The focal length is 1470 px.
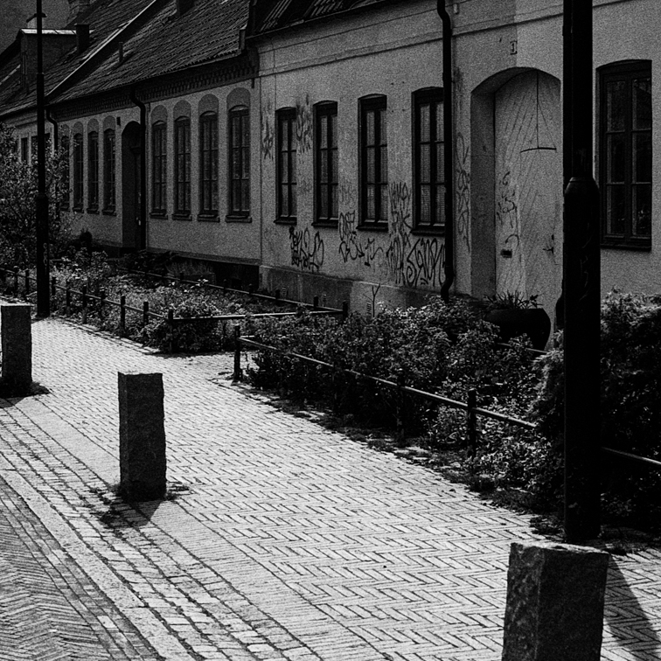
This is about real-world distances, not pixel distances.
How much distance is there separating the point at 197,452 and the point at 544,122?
639 cm

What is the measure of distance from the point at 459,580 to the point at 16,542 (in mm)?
2694

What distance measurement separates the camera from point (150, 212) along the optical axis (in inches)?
1242

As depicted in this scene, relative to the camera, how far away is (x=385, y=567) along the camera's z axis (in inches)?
320

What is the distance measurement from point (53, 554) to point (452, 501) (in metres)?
2.74

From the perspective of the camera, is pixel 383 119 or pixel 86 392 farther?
pixel 383 119

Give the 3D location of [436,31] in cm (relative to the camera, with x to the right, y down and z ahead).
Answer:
(130, -363, 1783)

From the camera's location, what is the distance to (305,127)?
22278 mm

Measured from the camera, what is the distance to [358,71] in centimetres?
2012

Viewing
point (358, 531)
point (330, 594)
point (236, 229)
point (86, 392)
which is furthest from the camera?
point (236, 229)

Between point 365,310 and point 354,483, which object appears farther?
point 365,310

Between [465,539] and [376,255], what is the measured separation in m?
11.2

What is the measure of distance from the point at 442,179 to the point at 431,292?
138cm

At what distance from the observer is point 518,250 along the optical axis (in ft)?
54.5

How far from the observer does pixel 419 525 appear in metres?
9.17

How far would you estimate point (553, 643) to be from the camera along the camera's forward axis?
504 cm

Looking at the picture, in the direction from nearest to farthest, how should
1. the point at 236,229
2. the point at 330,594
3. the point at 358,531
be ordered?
the point at 330,594, the point at 358,531, the point at 236,229

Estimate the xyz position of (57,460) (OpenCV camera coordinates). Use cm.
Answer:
(-213, 101, 1146)

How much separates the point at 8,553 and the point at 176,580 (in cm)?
118

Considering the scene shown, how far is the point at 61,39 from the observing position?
48250mm

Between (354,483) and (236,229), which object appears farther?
(236,229)

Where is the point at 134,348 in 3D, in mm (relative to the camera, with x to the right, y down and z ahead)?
(-2527, 236, 18936)

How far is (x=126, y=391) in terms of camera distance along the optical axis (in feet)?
33.2
